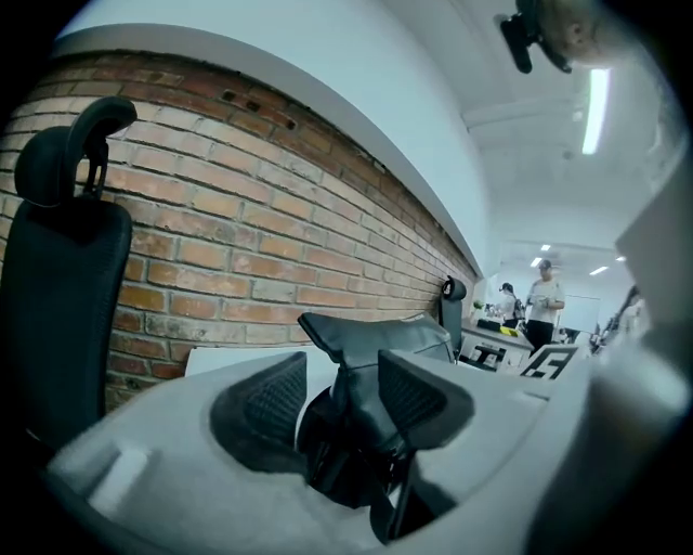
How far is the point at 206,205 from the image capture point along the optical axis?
27.6cm

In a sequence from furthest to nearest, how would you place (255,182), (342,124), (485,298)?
(485,298), (342,124), (255,182)

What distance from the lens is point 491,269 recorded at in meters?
2.004

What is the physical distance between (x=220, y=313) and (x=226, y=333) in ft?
0.172

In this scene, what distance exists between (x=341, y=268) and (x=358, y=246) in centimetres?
10.4

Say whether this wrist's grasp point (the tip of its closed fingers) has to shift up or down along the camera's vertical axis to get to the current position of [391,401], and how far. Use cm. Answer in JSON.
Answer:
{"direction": "down", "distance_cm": 1.9}

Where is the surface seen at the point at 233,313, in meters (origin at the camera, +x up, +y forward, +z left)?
(-0.093, 0.341, 0.268)

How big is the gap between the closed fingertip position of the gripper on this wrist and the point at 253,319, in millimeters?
361

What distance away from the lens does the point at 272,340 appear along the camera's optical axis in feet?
1.342

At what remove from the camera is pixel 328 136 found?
42.5cm

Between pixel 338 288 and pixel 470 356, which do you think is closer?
pixel 338 288

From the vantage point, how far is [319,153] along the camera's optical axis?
42.1 centimetres

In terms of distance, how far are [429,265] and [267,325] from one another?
0.921 m

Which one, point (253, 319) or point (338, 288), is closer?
point (253, 319)

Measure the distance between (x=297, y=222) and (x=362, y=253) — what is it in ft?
0.836

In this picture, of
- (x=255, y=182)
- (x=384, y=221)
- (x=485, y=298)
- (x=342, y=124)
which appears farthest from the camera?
(x=485, y=298)

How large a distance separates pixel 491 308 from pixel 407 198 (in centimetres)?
401.1

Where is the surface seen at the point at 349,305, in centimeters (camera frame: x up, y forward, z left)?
(-10.6, 56.9, -1.3)

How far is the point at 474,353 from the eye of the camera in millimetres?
2152

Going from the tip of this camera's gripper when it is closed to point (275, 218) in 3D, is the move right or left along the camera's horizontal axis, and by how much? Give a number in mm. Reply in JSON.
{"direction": "left", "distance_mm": 183}

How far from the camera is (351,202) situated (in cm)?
51.7

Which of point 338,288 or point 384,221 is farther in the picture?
point 384,221

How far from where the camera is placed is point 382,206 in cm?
61.4

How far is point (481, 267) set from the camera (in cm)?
162.5

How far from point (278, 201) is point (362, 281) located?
380 millimetres

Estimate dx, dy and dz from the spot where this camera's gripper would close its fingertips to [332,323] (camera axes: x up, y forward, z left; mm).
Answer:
(14, 19, 18)

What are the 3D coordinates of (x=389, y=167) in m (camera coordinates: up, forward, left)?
(0.403, 0.537, -0.164)
